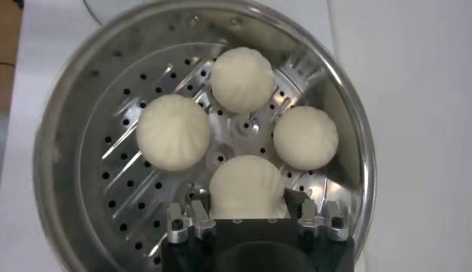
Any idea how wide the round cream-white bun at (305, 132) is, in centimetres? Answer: about 7.1cm
